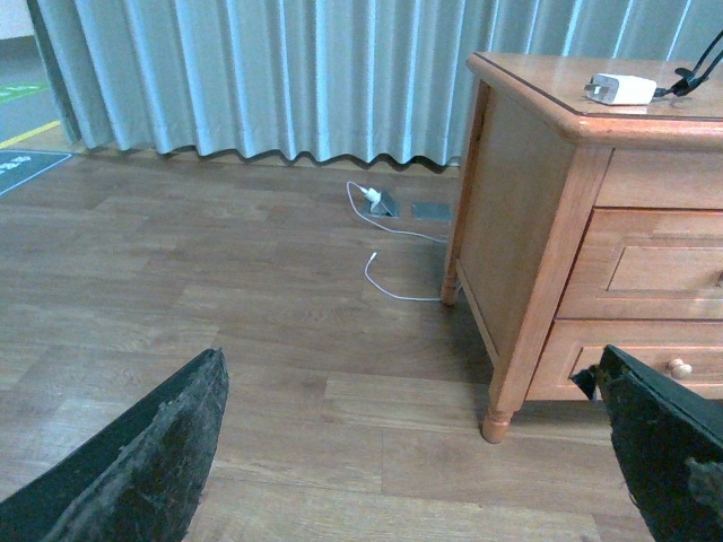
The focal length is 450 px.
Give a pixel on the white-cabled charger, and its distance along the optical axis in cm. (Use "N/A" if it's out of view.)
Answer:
372,194, 142cm
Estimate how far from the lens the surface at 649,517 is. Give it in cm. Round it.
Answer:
About 8cm
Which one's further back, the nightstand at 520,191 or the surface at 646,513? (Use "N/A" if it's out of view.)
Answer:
The nightstand at 520,191
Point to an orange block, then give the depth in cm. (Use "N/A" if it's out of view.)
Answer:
N/A
